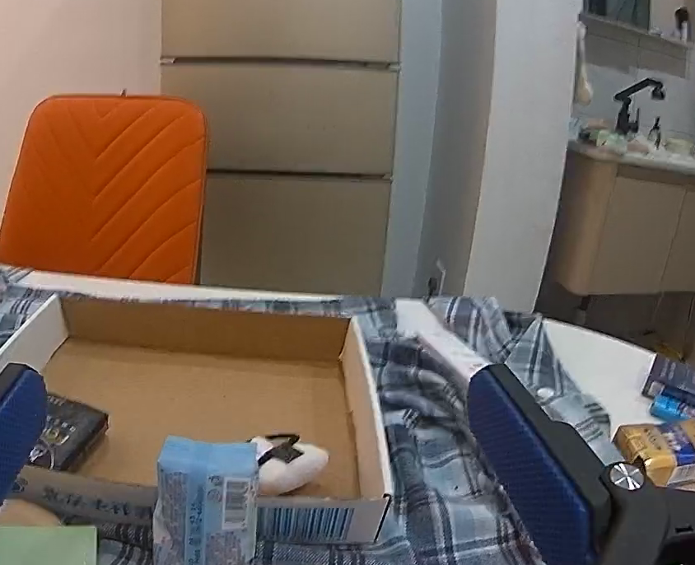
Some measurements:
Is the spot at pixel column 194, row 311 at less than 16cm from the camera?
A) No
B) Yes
A
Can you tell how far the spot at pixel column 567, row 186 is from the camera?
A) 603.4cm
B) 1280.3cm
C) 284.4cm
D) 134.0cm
D
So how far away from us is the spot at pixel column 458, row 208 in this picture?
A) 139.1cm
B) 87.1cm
A
